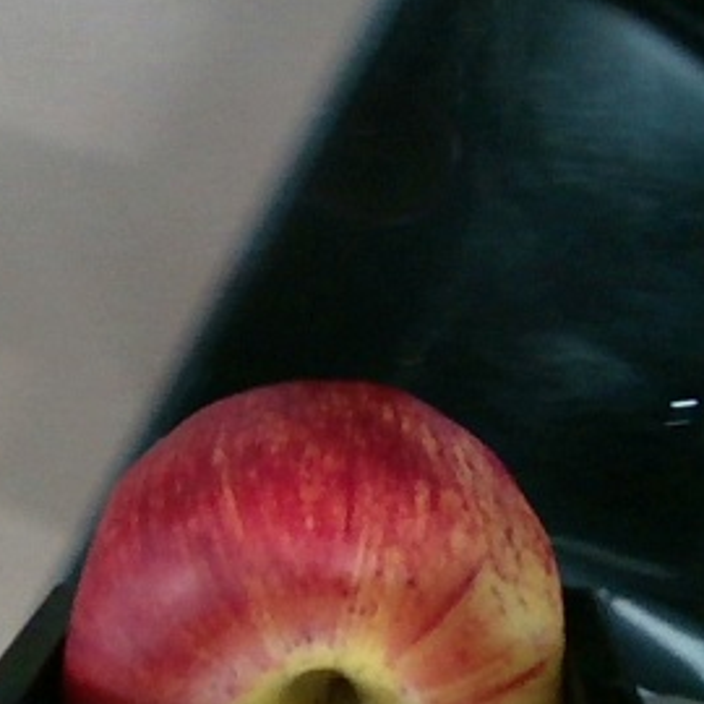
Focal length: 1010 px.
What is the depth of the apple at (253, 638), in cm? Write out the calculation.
Actual size ~ 6.3 cm
Endpoints: (69, 638), (561, 638)
Apparent size = 561 - 69 = 492 px
Distance = focal length * actual size / apparent size = 1010 * 6.3 / 492 = 12.9 cm
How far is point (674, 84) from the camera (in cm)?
31.4
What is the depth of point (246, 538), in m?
0.122
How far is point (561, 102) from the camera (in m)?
0.316
